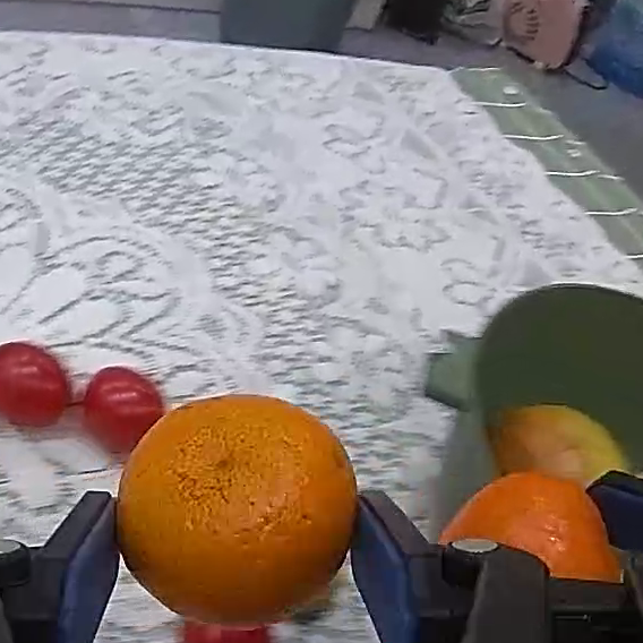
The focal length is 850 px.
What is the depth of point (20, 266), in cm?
37.1
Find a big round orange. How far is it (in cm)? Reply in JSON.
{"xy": [236, 493], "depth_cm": 13.7}
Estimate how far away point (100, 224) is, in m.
0.41
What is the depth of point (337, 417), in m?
0.36
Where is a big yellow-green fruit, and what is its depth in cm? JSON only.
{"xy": [563, 442], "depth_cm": 29.3}
